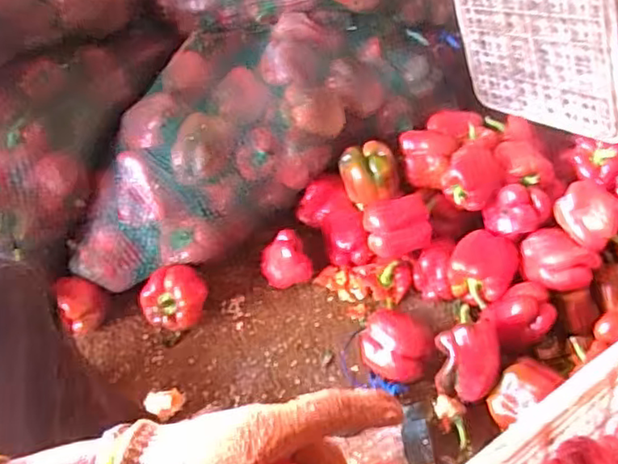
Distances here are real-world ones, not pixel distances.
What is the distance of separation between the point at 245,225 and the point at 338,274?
189 millimetres

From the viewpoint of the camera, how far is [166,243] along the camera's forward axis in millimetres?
979

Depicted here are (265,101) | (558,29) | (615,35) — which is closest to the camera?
(615,35)

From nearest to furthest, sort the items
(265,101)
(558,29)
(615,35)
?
(615,35) < (558,29) < (265,101)

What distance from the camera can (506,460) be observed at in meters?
0.52

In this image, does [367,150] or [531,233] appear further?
[367,150]

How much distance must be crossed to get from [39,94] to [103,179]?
234 mm

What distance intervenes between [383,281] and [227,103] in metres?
0.39

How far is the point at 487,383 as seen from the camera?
2.744ft

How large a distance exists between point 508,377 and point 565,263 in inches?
7.36

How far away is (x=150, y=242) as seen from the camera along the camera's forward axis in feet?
3.19

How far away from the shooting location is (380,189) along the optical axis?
3.357ft

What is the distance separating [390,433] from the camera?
859 millimetres

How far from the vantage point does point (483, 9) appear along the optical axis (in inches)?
40.37

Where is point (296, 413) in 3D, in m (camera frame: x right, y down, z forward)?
(-0.006, 0.102, 0.369)

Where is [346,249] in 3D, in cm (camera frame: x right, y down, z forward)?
(6.3, 2.7, 103.0)

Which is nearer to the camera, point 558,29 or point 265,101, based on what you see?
point 558,29

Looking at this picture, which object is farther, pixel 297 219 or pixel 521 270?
pixel 297 219

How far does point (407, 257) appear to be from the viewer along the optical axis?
103.1 centimetres

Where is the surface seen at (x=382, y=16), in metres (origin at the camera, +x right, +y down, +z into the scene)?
(0.138, -0.403, 1.109)

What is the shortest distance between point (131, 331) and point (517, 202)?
635 millimetres

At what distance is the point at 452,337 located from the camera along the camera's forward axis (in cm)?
85.4
